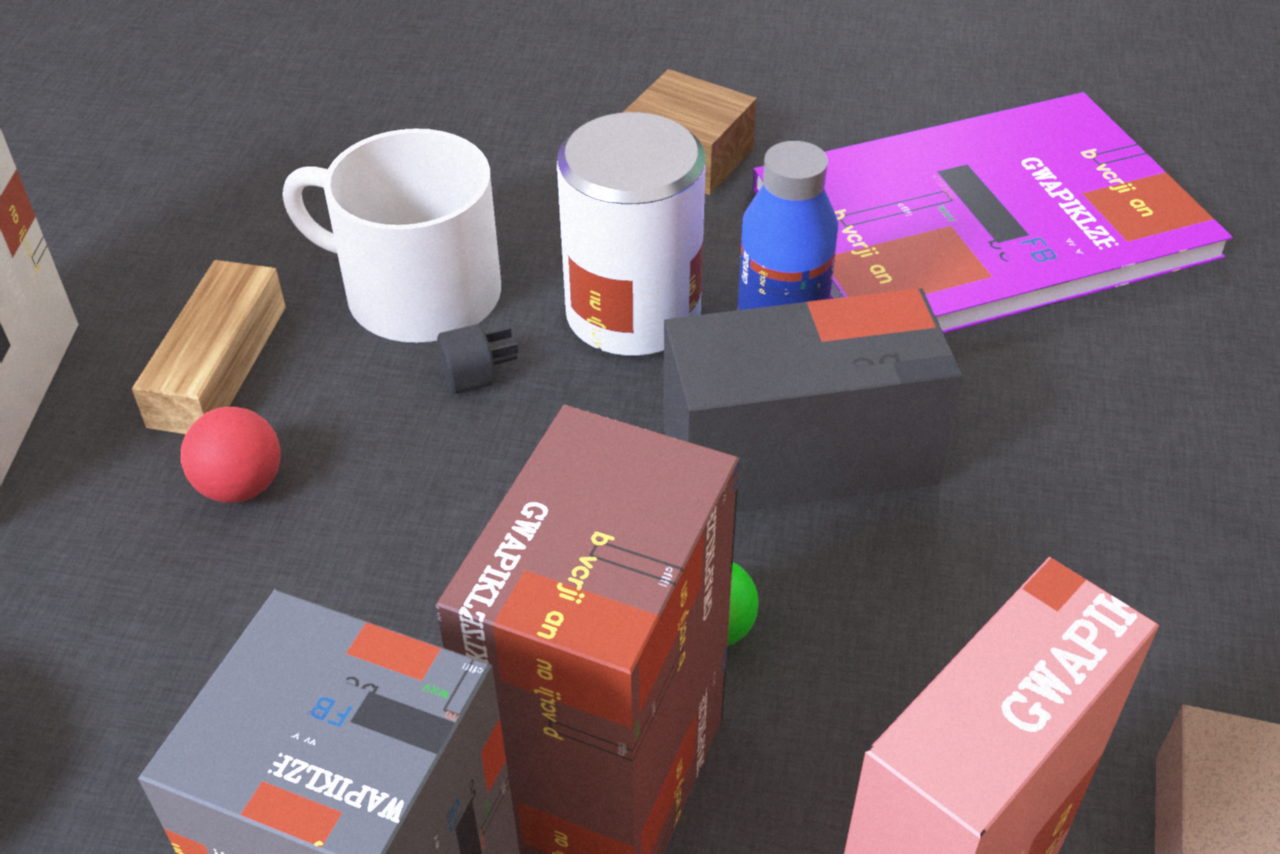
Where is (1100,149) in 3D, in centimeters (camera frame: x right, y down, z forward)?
(28.0, -16.9, 86.4)

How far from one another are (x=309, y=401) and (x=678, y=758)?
0.309 metres

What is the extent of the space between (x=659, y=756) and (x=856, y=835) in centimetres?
8.4

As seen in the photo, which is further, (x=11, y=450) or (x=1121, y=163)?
(x=1121, y=163)

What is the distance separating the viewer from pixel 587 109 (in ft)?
3.030

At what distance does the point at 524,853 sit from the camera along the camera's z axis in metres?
0.551

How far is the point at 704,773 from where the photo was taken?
59.2cm

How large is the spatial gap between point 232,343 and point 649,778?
0.357 metres

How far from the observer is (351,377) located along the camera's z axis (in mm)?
755

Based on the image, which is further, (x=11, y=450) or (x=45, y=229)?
(x=45, y=229)

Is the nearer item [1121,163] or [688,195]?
[688,195]

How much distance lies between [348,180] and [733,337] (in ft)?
0.806

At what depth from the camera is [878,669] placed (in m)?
0.627

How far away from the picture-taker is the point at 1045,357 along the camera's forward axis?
2.500ft

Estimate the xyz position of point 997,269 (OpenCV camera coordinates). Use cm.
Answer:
(19.8, -8.7, 78.8)

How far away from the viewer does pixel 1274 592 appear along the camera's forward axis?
2.147 feet

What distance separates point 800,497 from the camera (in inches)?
27.10
